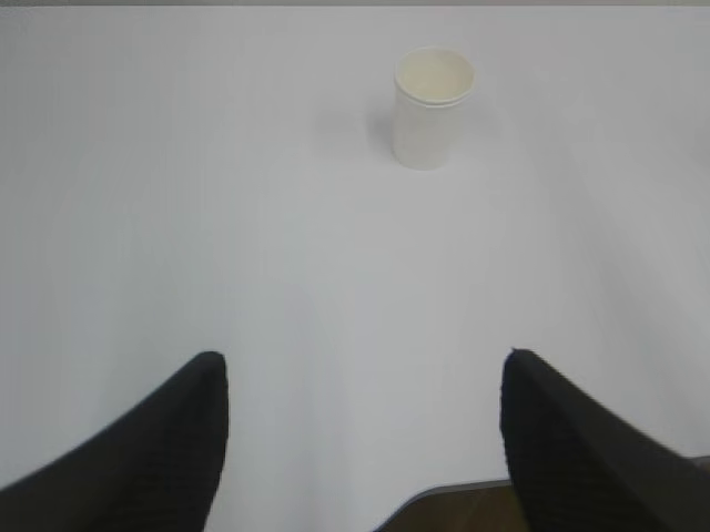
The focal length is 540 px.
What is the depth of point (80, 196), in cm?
46.4
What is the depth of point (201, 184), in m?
0.480
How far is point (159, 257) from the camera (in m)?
0.430
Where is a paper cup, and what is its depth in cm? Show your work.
Location: (432, 106)
Endpoints: (429, 168), (435, 48)
Size in the image = sqrt((435 - 429)**2 + (168 - 48)**2) = 120 px
True size ~ 10.4 cm
Depth = focal length * true size / size in the image = 540 * 10.4 / 120 = 46.8 cm
